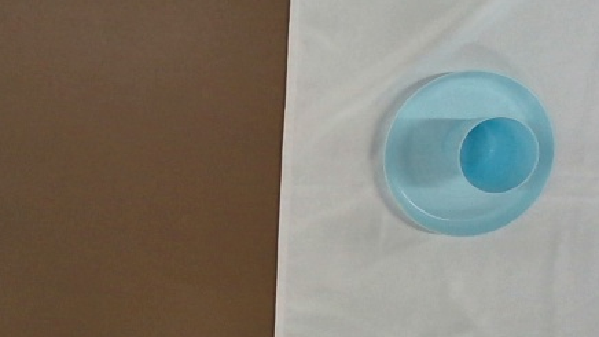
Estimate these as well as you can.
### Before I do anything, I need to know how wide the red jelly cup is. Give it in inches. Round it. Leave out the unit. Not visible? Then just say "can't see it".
can't see it

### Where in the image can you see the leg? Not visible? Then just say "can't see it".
can't see it

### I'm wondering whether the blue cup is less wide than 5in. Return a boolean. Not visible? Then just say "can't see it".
True

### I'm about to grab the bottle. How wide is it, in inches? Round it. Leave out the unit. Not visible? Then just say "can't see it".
can't see it

